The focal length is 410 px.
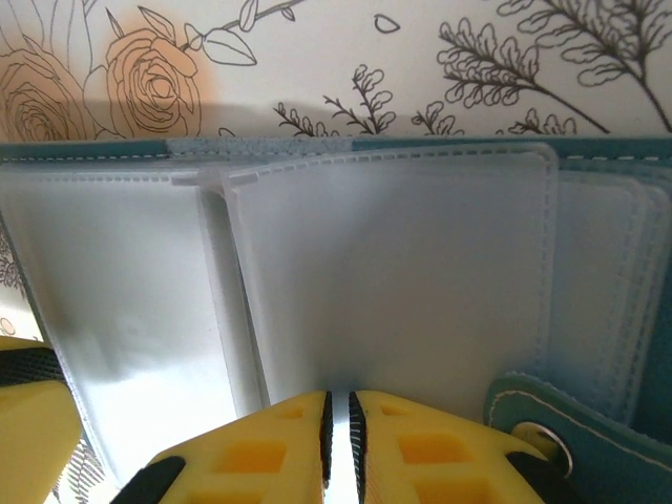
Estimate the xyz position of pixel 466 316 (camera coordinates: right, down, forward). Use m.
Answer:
(0.022, 0.011, 0.071)

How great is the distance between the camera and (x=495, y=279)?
0.066m

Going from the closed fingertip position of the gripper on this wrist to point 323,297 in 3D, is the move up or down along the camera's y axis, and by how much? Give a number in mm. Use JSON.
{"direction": "up", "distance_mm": 27}

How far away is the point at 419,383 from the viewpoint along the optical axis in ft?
0.267

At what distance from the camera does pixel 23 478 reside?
79 millimetres

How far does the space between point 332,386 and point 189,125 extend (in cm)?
6.4

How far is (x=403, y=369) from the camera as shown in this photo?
3.21 inches

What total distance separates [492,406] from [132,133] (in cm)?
9.5

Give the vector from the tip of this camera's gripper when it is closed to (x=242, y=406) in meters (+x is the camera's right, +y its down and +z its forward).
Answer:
(-0.024, 0.000, 0.002)

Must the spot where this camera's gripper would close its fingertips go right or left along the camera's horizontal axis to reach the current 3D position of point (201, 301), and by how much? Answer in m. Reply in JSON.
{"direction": "left", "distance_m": 0.030}

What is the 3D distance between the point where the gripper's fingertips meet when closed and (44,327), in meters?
0.080

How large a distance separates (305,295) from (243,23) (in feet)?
0.169

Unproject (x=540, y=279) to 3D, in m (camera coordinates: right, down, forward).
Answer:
(0.031, 0.004, 0.062)

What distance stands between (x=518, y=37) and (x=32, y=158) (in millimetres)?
113

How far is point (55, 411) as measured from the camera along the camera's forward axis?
3.43 inches

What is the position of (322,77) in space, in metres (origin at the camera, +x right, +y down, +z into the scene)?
(-0.003, -0.030, 0.071)

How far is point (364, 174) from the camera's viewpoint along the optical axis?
0.227ft

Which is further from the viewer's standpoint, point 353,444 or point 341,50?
point 353,444

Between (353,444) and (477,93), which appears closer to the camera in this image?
(477,93)

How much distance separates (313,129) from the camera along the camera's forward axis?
0.075 m

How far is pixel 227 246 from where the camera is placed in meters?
0.079

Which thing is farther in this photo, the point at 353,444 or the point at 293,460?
the point at 353,444

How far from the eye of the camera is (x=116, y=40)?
0.280 ft

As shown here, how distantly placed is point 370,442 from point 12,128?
122mm
